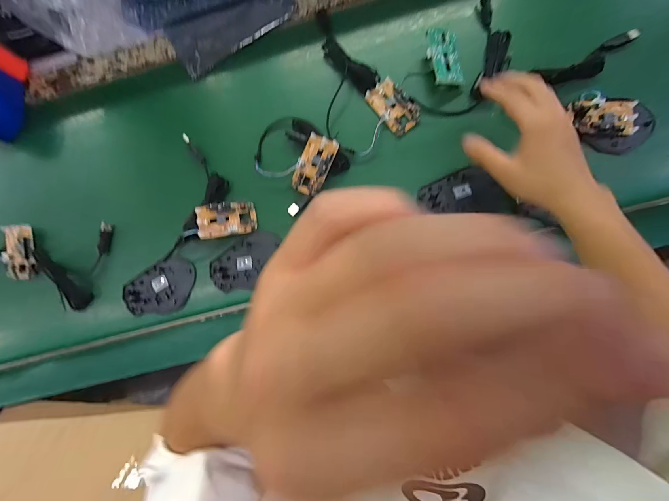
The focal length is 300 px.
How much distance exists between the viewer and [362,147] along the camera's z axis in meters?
0.43

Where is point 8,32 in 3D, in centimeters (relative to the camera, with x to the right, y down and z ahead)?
(-55.5, -37.3, 51.8)

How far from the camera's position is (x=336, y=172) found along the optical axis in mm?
430

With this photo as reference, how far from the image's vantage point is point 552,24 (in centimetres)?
63.7

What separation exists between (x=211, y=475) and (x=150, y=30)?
0.64m

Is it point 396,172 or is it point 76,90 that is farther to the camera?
point 76,90

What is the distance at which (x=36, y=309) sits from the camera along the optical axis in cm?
51.0

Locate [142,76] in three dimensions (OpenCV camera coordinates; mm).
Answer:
(-317, -289, 502)

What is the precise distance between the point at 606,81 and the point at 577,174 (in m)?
0.45

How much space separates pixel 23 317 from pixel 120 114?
0.37 metres

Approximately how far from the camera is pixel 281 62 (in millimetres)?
494

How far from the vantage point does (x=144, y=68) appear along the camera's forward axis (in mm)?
502

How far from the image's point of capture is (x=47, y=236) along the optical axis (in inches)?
19.16

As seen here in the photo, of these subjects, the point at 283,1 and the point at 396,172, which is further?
the point at 283,1

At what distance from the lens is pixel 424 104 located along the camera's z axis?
0.45 metres

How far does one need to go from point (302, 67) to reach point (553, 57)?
56.0 cm

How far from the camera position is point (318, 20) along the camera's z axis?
48.2 centimetres

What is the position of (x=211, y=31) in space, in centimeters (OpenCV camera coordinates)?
(-19.6, -35.3, 48.6)

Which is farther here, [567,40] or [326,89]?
[567,40]

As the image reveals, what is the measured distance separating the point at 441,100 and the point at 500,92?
0.14 meters

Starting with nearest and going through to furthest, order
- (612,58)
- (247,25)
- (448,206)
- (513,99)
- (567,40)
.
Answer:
(513,99) < (448,206) < (247,25) < (612,58) < (567,40)

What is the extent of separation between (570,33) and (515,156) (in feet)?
1.76

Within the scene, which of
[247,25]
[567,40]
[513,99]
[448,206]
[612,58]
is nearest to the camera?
[513,99]
